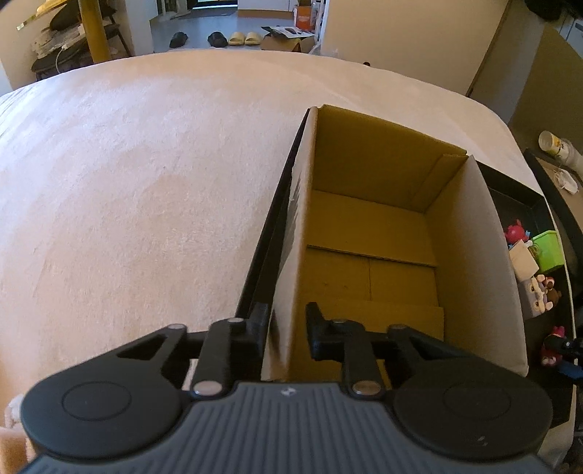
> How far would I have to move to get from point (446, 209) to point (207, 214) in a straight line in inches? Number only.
9.2
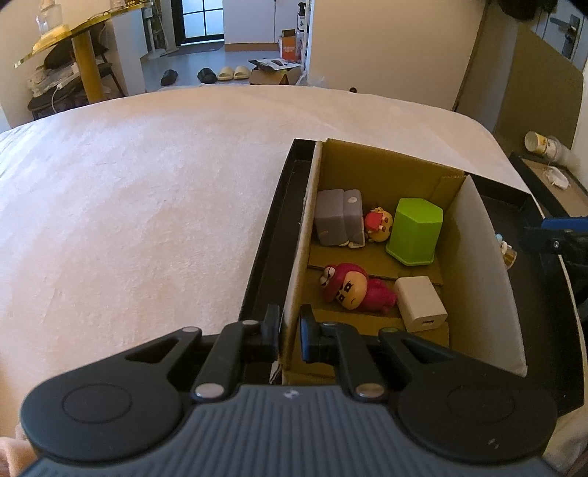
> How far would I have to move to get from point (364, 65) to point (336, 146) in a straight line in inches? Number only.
55.2
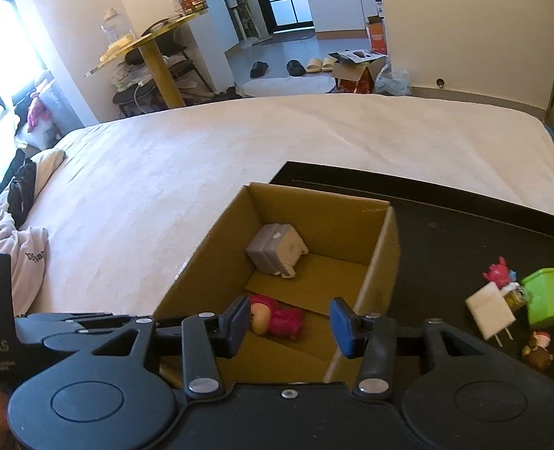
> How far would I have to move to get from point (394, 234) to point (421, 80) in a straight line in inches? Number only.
56.2
